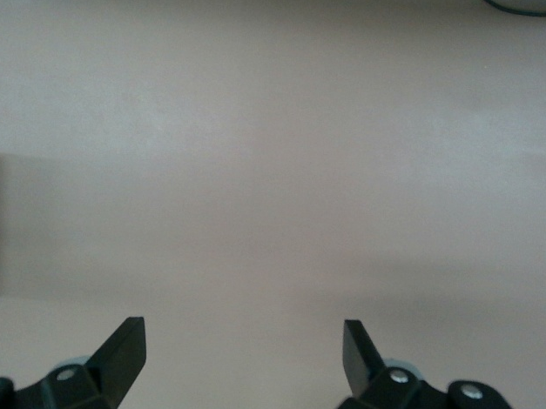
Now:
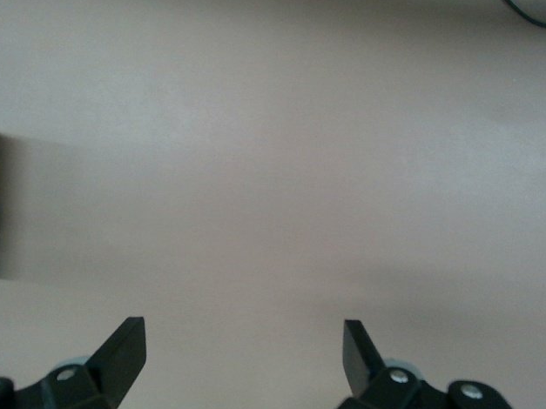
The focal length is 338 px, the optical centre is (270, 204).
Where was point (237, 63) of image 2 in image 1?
[207, 66]
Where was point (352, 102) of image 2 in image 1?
[325, 98]
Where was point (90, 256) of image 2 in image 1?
[73, 268]
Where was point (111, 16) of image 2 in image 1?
[79, 28]
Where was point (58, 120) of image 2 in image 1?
[33, 134]
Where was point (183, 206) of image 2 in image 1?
[163, 213]
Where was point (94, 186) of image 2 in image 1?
[73, 198]
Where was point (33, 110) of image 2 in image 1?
[8, 126]
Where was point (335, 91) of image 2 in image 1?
[308, 89]
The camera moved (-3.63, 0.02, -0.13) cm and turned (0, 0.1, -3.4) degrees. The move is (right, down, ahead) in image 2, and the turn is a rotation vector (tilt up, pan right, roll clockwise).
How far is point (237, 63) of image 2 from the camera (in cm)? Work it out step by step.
In image 1: (207, 66)
Lens distortion: small
With the camera's turn undone = (207, 66) rotated by (0, -0.1, 3.4) degrees = (215, 62)
Parallax in x = 215 - 237 = -22 px
Pixels from centre = 215 - 270 = -55 px
Depth = (focal length * move right - pixels from centre * move ahead) / parallax = (338 * (-3.63) - (-55) * (-0.13)) / (-22) = (-1226.94 - 7.15) / (-22) = -1234.09 / (-22) = 56.1 cm
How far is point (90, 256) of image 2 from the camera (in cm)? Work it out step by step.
In image 1: (73, 268)
Lens distortion: small
With the camera's turn undone = (73, 268) rotated by (0, -0.1, 3.4) degrees = (69, 256)
Parallax in x = 69 - 90 = -21 px
Pixels from centre = 69 - 270 = -201 px
Depth = (focal length * move right - pixels from centre * move ahead) / parallax = (338 * (-3.63) - (-201) * (-0.13)) / (-21) = (-1226.94 - 26.13) / (-21) = -1253.07 / (-21) = 59.7 cm
